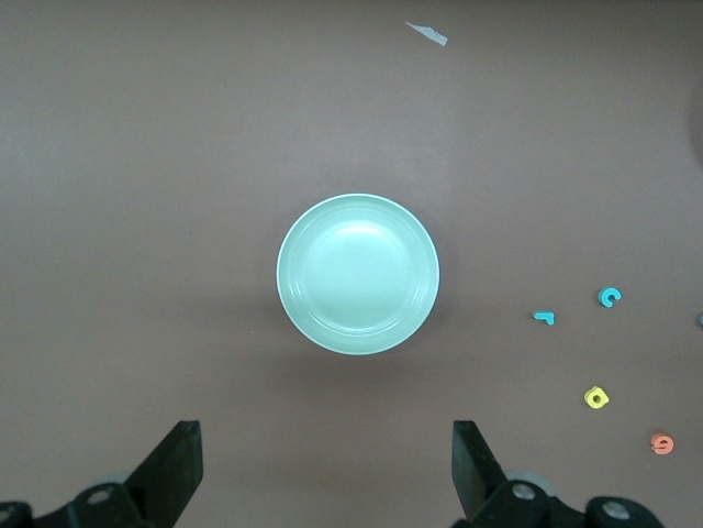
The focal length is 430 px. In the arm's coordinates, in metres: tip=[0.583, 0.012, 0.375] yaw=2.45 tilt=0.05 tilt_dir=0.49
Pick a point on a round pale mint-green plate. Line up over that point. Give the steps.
Round pale mint-green plate: at (357, 272)
Going straight down, the gripper lands at: (352, 277)
Offset right in the image: about 0.006 m
Offset up in the image: about 0.007 m
Image right, in the arm's axes = (cos(yaw), sin(yaw)) = (cos(2.45), sin(2.45)) = (-0.770, 0.638)
Image up, in the arm's axes = (-sin(yaw), cos(yaw)) = (-0.638, -0.770)
Move = offset right * image right + offset up * image up = 0.006 * (-0.770, 0.638) + 0.007 * (-0.638, -0.770) = (-0.009, -0.002) m
Target = tip + move = (0.583, 0.012) + (-0.009, -0.002) = (0.574, 0.010) m
Length of the move = sqrt((-0.009)^2 + (-0.002)^2) = 0.009 m
Lined up before the move (within 0.02 m)? 0.009 < 0.02, so yes
